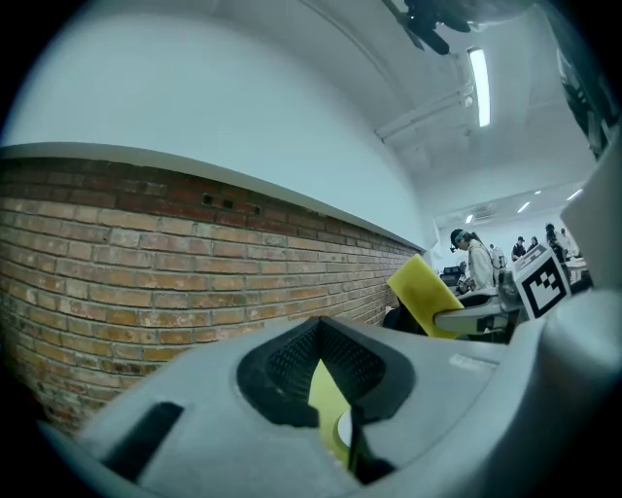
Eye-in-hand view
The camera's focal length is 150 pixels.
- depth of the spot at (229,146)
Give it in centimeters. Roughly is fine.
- 38 cm
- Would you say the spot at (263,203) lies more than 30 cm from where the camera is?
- Yep
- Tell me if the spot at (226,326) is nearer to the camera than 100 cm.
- Yep
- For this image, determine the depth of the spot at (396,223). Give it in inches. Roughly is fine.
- 50 in
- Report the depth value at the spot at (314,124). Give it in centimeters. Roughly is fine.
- 69 cm
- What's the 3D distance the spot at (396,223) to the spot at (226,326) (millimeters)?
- 1436 mm
